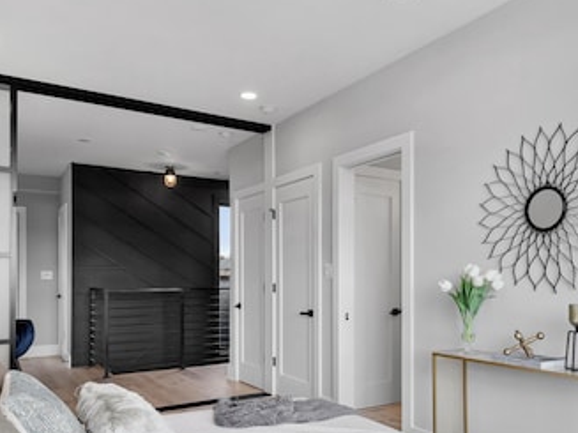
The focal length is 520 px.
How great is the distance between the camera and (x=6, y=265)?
12.9 feet

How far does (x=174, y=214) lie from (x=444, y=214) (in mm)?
4915

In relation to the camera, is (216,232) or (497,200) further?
(216,232)

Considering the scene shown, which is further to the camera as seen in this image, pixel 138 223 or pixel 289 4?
pixel 138 223

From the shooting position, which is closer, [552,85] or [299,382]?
[552,85]

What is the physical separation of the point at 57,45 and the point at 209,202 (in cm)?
422

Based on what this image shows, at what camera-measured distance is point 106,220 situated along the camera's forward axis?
708 cm

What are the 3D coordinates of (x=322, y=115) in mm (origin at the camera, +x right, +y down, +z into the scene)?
(301, -844, 4583)

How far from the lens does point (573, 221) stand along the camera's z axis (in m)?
2.56

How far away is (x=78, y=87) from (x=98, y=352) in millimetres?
3788

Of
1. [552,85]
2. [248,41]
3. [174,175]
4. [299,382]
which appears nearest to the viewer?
[552,85]

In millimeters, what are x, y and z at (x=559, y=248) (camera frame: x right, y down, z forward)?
(1399, 167, 2609)

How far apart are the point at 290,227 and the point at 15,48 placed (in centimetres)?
251

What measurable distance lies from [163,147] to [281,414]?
4.29m

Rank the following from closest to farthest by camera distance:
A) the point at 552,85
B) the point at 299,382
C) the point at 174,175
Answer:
1. the point at 552,85
2. the point at 299,382
3. the point at 174,175

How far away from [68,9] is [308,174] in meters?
2.21

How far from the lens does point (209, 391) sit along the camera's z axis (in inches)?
209

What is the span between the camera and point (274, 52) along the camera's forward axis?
12.1 ft

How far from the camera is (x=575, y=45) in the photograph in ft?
8.68

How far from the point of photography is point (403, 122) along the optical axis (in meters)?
3.70

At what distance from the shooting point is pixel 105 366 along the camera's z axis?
624cm

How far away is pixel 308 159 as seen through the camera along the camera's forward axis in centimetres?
472

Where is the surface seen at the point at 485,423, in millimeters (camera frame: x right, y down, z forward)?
(1167, 1229, 2925)
